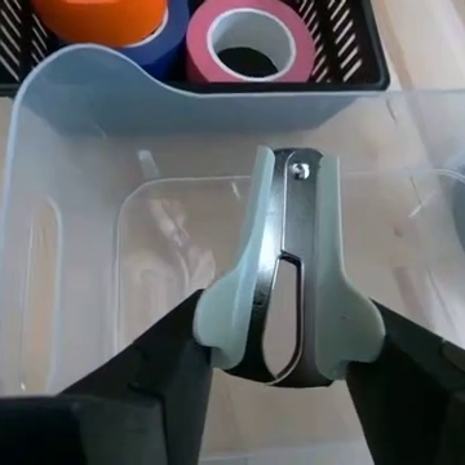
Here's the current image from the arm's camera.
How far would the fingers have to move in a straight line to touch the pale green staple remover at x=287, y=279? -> Roughly 1.7 centimeters.
